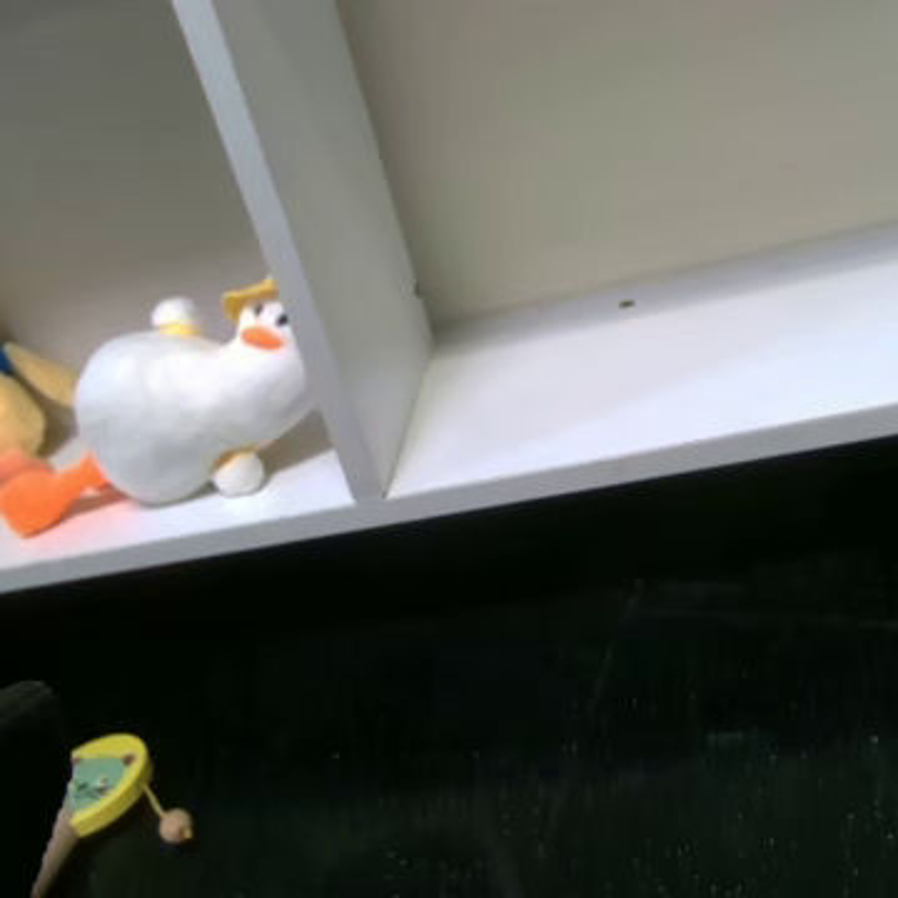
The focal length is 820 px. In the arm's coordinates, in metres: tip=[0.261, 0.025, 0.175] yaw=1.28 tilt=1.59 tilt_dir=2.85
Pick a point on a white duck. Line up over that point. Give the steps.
White duck: at (190, 400)
Going straight down, the gripper lands: below the picture
Offset right in the picture ≈ -0.128 m
Offset up in the picture ≈ 0.234 m
Picture right, in the arm's axes = (cos(yaw), sin(yaw)) = (cos(1.28), sin(1.28)) = (0.287, 0.958)
Picture up, in the arm's axes = (-sin(yaw), cos(yaw)) = (-0.958, 0.287)
Move = offset right × picture right + offset up × picture up = -0.128 × (0.287, 0.958) + 0.234 × (-0.958, 0.287) = (-0.261, -0.055) m
Target = tip + move = (0.261, 0.025) + (-0.261, -0.055) = (0.000, -0.030) m
Length of the move = √((-0.261)² + (-0.055)²) = 0.267 m
Already lined up (within 0.02 m)? 0.267 ≥ 0.02, so no
